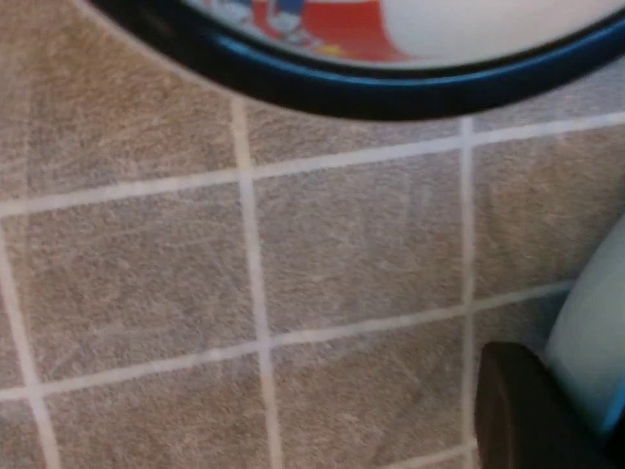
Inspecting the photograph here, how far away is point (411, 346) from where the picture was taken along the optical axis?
0.137 metres

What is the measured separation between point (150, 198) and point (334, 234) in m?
0.039

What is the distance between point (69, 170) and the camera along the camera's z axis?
112mm

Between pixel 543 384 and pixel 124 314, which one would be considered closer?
pixel 543 384

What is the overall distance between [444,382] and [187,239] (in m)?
0.070

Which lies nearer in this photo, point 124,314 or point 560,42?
point 560,42

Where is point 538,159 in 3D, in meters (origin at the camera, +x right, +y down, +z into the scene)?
(0.050, -0.017, 0.132)

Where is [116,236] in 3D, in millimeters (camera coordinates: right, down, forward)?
(-39, 0, 117)

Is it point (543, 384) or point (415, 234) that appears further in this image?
point (415, 234)

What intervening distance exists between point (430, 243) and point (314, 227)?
0.027 metres

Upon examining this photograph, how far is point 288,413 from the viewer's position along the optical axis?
0.448 ft

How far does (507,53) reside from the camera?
70 mm

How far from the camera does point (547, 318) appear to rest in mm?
144

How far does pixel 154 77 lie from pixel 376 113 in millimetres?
58

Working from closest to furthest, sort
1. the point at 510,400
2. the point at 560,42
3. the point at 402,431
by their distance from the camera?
the point at 560,42
the point at 510,400
the point at 402,431

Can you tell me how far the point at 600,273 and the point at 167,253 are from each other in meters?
0.082

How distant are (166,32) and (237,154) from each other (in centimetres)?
5.6

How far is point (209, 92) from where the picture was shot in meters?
0.113

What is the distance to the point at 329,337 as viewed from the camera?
0.133m

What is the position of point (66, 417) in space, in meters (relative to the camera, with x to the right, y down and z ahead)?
(-0.052, 0.039, 0.125)

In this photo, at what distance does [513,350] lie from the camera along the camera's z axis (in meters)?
0.113

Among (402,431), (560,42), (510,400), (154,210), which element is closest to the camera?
(560,42)

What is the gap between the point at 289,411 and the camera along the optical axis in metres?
0.136
